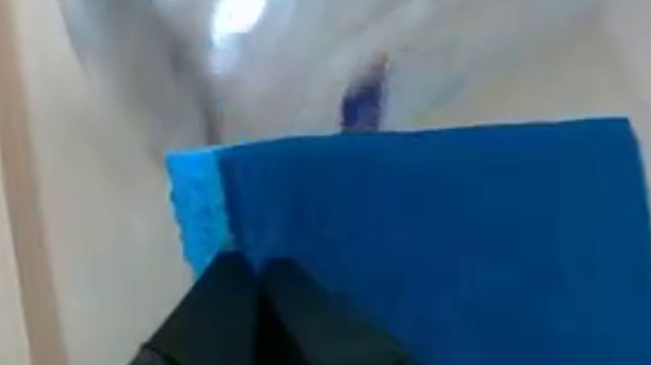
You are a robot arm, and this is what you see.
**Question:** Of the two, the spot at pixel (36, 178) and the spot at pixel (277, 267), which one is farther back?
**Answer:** spot at pixel (36, 178)

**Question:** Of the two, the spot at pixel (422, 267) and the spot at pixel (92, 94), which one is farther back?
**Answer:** spot at pixel (92, 94)

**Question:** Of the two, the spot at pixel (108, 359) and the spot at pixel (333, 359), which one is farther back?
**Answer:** spot at pixel (108, 359)

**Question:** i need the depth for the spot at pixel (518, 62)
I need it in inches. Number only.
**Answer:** 9.1

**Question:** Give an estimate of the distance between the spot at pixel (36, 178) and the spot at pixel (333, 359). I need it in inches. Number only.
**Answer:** 5.3

